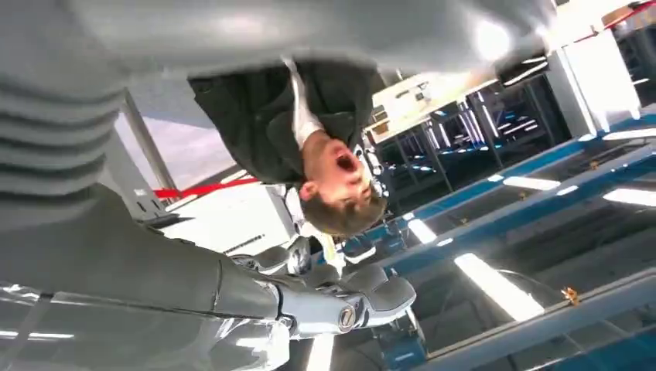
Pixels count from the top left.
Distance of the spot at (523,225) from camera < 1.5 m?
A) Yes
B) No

B)

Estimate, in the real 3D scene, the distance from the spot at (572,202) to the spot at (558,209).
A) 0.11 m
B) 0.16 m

B)

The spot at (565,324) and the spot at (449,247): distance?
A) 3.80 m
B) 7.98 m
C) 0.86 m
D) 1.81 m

D)

